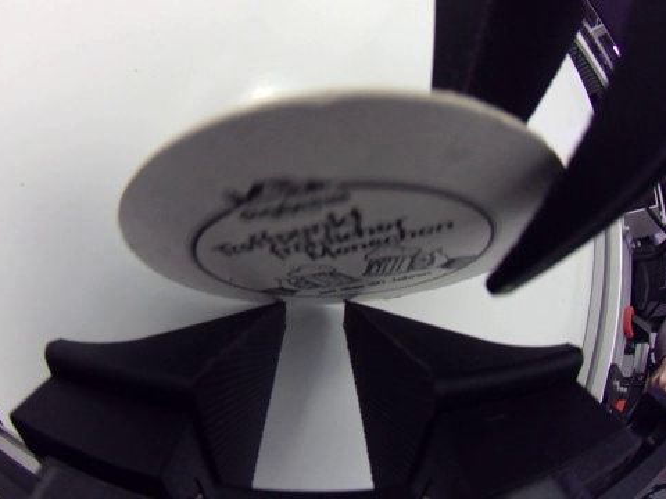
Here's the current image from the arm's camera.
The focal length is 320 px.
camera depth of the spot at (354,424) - 12 cm
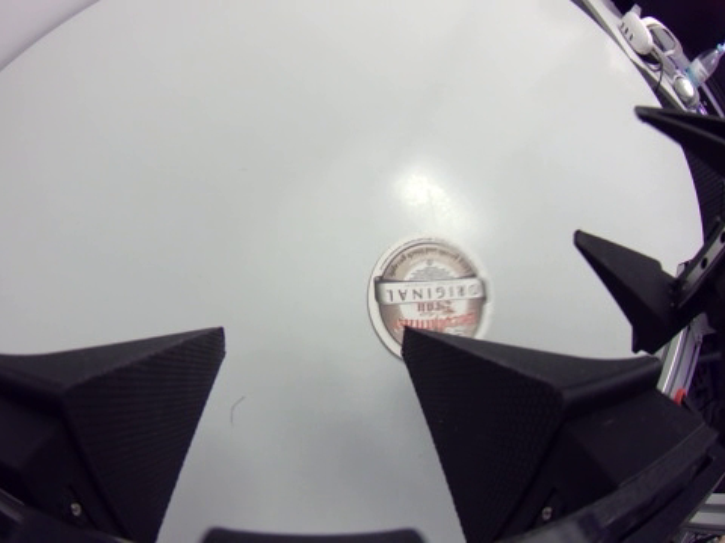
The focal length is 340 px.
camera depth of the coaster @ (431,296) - 26 cm
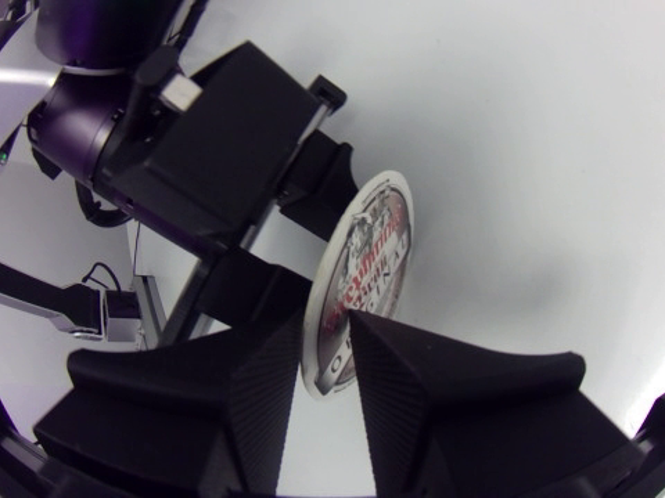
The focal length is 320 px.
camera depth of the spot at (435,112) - 17 cm
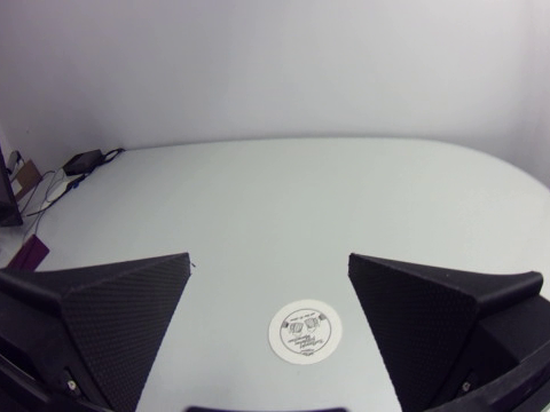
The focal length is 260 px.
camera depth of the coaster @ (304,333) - 33 cm
